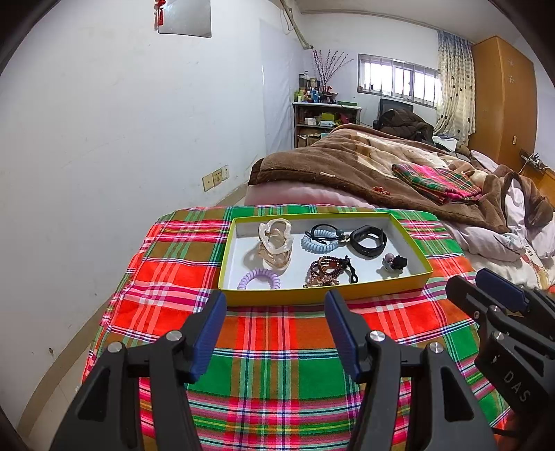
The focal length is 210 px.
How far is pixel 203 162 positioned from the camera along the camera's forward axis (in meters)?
1.138

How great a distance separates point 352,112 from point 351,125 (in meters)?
0.534

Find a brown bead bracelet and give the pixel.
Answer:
[326, 266]

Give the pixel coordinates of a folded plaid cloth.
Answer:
(436, 181)

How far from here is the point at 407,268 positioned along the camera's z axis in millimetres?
276

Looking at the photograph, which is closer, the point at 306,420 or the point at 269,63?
the point at 306,420

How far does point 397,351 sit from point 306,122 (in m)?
2.499

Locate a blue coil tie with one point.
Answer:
(316, 246)

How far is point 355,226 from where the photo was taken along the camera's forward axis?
355 millimetres

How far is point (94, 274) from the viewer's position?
65.0 cm

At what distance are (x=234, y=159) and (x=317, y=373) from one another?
143.8cm

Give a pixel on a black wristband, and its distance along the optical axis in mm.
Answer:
(368, 240), 333 mm

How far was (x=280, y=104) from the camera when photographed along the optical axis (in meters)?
1.769

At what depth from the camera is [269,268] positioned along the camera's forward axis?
0.959 ft

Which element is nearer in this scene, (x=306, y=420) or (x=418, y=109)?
(x=306, y=420)

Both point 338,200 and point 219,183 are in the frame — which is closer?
point 338,200

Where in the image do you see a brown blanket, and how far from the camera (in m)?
[364,166], 0.656 m

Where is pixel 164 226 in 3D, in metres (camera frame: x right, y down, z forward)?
(-0.217, -0.024, 0.382)

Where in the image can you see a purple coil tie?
(258, 278)

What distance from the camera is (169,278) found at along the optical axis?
0.275 meters

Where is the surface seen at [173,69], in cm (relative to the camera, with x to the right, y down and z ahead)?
(-48.7, -81.6, 69.9)

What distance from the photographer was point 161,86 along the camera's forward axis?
0.691m

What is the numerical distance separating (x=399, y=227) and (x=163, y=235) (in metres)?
0.420
